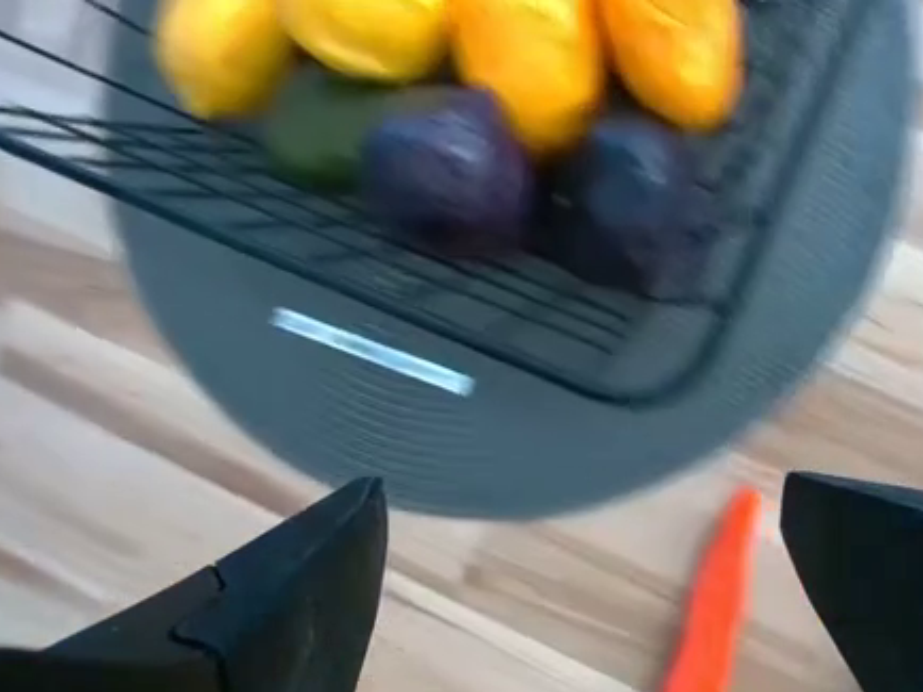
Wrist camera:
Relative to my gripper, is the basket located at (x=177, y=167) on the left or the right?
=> The side of the gripper that the basket is on is the left.
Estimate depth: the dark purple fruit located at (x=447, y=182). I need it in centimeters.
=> Seen from the camera, the dark purple fruit located at (x=447, y=182) lies at a depth of 22.6 centimeters.
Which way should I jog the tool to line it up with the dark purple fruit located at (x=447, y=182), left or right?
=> The dark purple fruit located at (x=447, y=182) is positioned to the gripper's left.
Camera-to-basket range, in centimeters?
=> The z-distance from the camera to the basket is 34.1 centimeters.
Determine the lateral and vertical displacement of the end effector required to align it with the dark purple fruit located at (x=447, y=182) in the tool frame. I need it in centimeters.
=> The alignment correction needed for the dark purple fruit located at (x=447, y=182) in the gripper's frame is 3.5 centimeters left and 3.9 centimeters up.
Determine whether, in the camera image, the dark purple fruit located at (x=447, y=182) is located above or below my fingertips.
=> The dark purple fruit located at (x=447, y=182) appears above the fingertips in the camera image.
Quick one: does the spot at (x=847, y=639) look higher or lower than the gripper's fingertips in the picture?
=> In the picture, the spot at (x=847, y=639) appears lower than the gripper's fingertips.
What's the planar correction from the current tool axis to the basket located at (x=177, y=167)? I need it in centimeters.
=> The in-plane displacement from the gripper axis to the basket located at (x=177, y=167) amounts to 18.2 centimeters left and 3.7 centimeters up.
